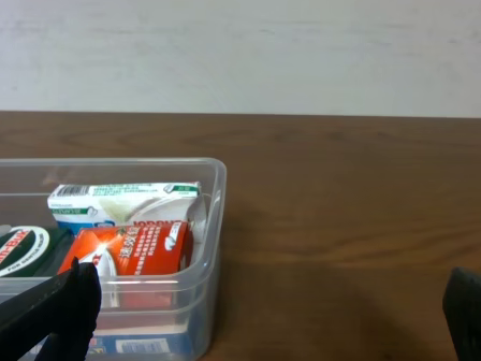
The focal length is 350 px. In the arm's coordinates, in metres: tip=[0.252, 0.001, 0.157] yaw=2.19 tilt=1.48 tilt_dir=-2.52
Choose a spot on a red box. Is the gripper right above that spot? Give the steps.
Red box: at (141, 247)
Spot straight below the gripper: below the picture
Gap right in the picture ≈ -0.095 m
Gap up in the picture ≈ 0.115 m
Picture right, in the arm's axes = (cos(yaw), sin(yaw)) = (cos(2.19), sin(2.19)) = (-0.580, 0.814)
Picture up, in the arm's axes = (-sin(yaw), cos(yaw)) = (-0.814, -0.580)
Move = gap right × picture right + gap up × picture up = -0.095 × (-0.580, 0.814) + 0.115 × (-0.814, -0.580) = (-0.039, -0.144) m
New position = tip + move = (0.252, 0.001) + (-0.039, -0.144) = (0.213, -0.143) m
Length of the move = √((-0.039)² + (-0.144)²) = 0.149 m
Lined up (within 0.02 m)? 0.149 ≥ 0.02, so no
